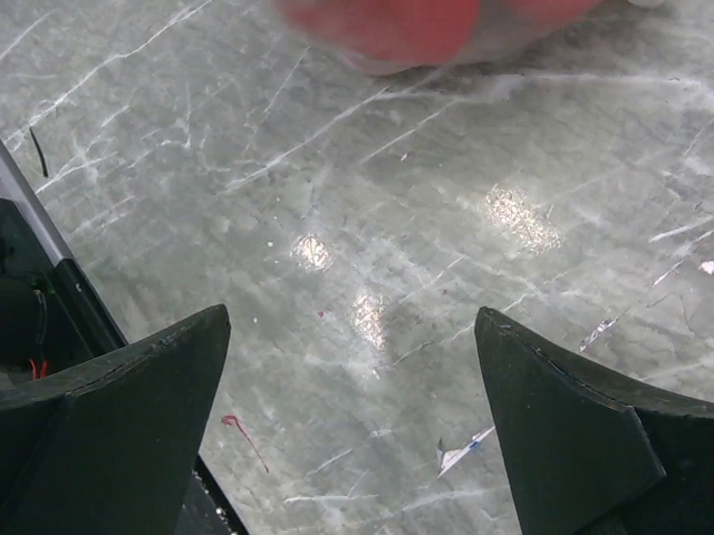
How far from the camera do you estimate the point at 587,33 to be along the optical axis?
0.669ft

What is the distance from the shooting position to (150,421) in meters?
0.098

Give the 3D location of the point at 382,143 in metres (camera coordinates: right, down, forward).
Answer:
(0.009, -0.065, 0.234)

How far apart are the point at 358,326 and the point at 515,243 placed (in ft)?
0.289

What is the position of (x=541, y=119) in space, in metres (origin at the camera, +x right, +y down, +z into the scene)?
(0.084, -0.069, 0.207)

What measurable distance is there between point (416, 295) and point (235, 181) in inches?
5.18

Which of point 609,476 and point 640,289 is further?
point 640,289

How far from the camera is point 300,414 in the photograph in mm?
235

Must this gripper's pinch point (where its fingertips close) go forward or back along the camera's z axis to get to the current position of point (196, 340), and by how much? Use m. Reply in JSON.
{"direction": "back", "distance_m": 0.025}

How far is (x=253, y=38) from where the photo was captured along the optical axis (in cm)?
27.2

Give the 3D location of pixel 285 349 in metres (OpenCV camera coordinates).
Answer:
(-0.044, 0.046, 0.242)

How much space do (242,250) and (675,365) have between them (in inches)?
8.71

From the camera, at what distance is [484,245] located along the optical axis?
21.0cm

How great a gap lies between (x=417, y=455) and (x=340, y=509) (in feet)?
0.167

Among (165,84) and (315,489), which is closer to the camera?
(315,489)

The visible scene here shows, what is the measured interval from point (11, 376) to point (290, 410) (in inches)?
8.05

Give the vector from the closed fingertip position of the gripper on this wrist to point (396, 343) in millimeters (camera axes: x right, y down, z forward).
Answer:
(21, 21, 71)

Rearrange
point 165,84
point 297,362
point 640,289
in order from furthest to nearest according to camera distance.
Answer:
point 165,84 → point 297,362 → point 640,289

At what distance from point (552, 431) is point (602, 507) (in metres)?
0.019

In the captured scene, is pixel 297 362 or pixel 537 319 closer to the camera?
pixel 537 319

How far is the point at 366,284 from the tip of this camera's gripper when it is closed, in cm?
8.1

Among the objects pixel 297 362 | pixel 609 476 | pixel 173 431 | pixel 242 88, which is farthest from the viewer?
pixel 242 88

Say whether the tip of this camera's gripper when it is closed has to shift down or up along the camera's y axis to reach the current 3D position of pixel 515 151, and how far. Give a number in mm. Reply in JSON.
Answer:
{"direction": "up", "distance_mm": 73}

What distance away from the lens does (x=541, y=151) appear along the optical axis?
0.675 ft

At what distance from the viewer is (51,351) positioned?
29.0cm

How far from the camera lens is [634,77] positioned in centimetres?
19.5

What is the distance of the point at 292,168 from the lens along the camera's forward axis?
0.827ft
